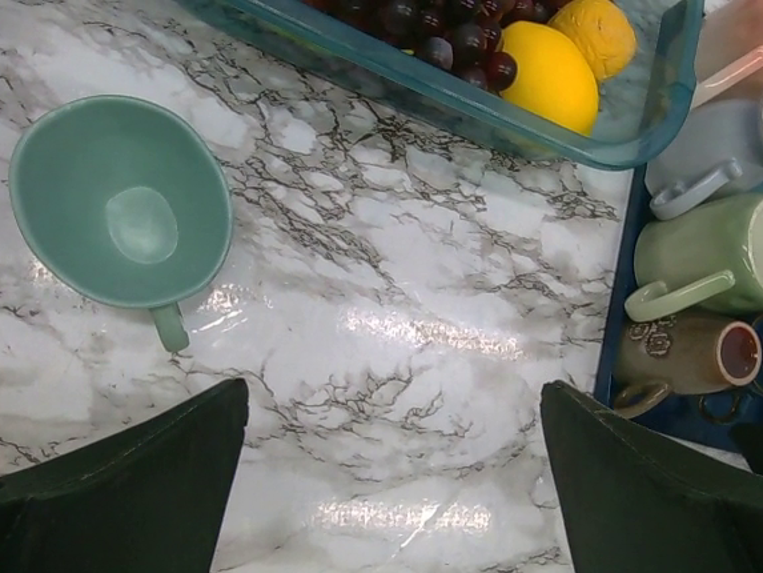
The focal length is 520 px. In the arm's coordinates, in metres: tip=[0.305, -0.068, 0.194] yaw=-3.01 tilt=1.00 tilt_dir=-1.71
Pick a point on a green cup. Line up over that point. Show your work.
Green cup: pixel (120, 189)
Spot straight below the gripper: (286, 377)
Offset right in the image ≈ -0.092 m
Offset up in the image ≈ 0.100 m
Image right, in the arm's axes = (cos(yaw), sin(yaw)) = (cos(-3.01), sin(-3.01)) = (-0.991, -0.131)
Image up, in the arm's axes = (-sin(yaw), cos(yaw)) = (0.131, -0.991)
Move = offset right × image right + offset up × image up = -0.092 × (-0.991, -0.131) + 0.100 × (0.131, -0.991) = (0.104, -0.087) m
Target = tip + move = (0.305, -0.068) + (0.104, -0.087) = (0.409, -0.155) m
Distance to move = √(0.104² + (-0.087)²) = 0.136 m
Lined up before the move (within 0.02 m)? 0.136 ≥ 0.02, so no
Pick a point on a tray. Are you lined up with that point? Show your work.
Tray: pixel (679, 419)
Spot straight below the gripper: (286, 377)
Offset right in the image ≈ 0.321 m
Offset up in the image ≈ -0.037 m
Image right, in the arm's axes = (cos(yaw), sin(yaw)) = (cos(-3.01), sin(-3.01)) = (-0.991, -0.131)
Image up, in the arm's axes = (-sin(yaw), cos(yaw)) = (0.131, -0.991)
Move = offset right × image right + offset up × image up = 0.321 × (-0.991, -0.131) + (-0.037) × (0.131, -0.991) = (-0.323, -0.005) m
Target = tip + move = (0.305, -0.068) + (-0.323, -0.005) = (-0.018, -0.073) m
Distance to move = √((-0.323)² + (-0.005)²) = 0.323 m
Lined up (within 0.02 m)? 0.323 ≥ 0.02, so no
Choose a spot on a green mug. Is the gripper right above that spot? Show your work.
Green mug: pixel (735, 256)
Spot straight below the gripper: (286, 377)
Offset right in the image ≈ 0.277 m
Offset up in the image ≈ 0.078 m
Image right, in the arm's axes = (cos(yaw), sin(yaw)) = (cos(-3.01), sin(-3.01)) = (-0.991, -0.131)
Image up, in the arm's axes = (-sin(yaw), cos(yaw)) = (0.131, -0.991)
Move = offset right × image right + offset up × image up = 0.277 × (-0.991, -0.131) + 0.078 × (0.131, -0.991) = (-0.264, -0.114) m
Target = tip + move = (0.305, -0.068) + (-0.264, -0.114) = (0.041, -0.182) m
Distance to move = √((-0.264)² + (-0.114)²) = 0.288 m
Lined up (within 0.02 m)? 0.288 ≥ 0.02, so no
